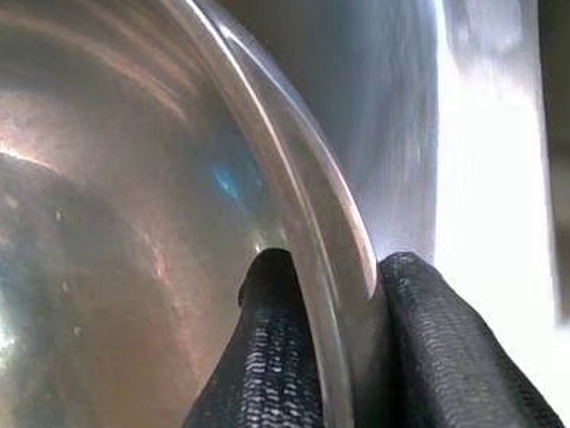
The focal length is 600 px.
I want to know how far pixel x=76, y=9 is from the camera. Roughly 4.2 inches
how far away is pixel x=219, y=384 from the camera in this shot Roughly 2.6 inches
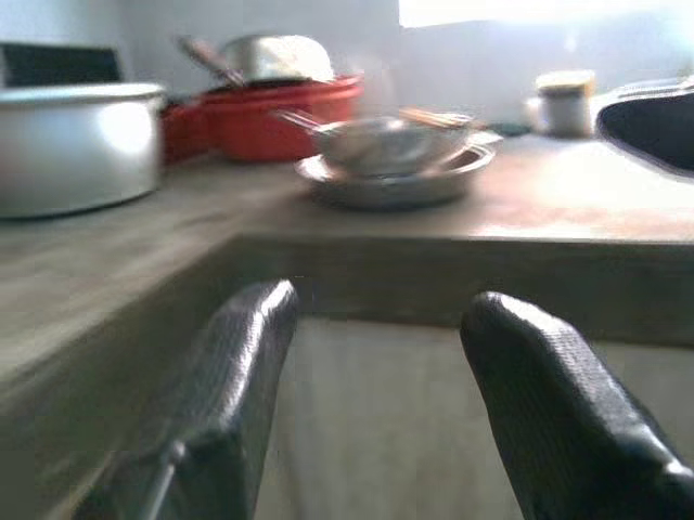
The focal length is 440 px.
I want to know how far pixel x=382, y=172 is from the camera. Roughly 14.6 inches
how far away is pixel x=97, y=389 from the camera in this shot Roughly 9.6 inches
